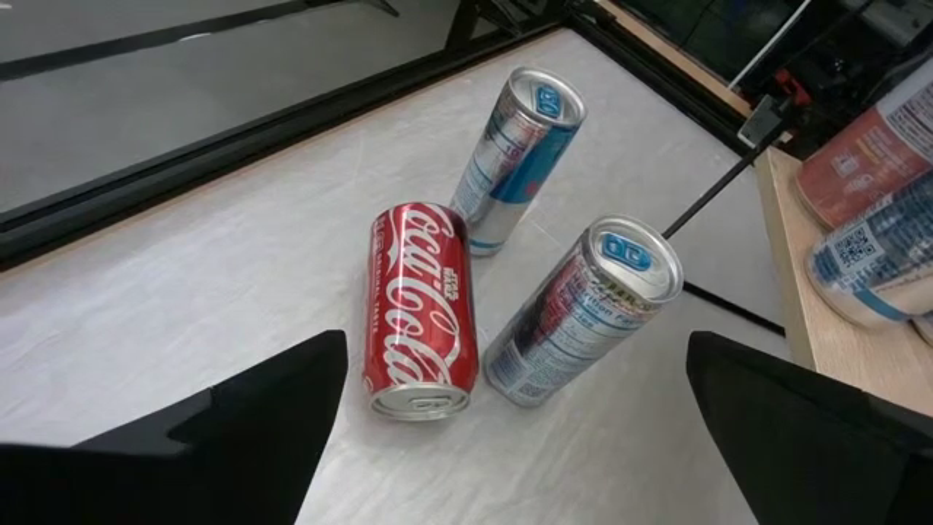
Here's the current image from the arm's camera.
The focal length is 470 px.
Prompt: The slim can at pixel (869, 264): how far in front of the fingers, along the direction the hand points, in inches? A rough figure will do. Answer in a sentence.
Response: The approach-axis offset between the TCP and the slim can at pixel (869, 264) is 4 inches.

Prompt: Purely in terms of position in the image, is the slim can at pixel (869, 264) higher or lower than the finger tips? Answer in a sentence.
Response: The slim can at pixel (869, 264) is higher in the image.

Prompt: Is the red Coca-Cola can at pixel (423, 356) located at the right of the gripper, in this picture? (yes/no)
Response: no

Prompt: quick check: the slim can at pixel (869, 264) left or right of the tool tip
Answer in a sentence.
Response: The lateral correction needed for the slim can at pixel (869, 264) is to the right.

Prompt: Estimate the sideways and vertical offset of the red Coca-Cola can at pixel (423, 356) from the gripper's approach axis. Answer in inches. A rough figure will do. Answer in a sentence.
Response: To center the red Coca-Cola can at pixel (423, 356) on the tool axis, the gripper moves 1 inch left and 3 inches down.

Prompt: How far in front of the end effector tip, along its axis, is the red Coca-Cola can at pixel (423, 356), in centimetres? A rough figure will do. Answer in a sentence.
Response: The forward distance from the fingertips along the gripper's axis to the red Coca-Cola can at pixel (423, 356) is 11 centimetres.

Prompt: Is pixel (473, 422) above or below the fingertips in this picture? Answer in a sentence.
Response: In the picture, pixel (473, 422) is below the fingertips.

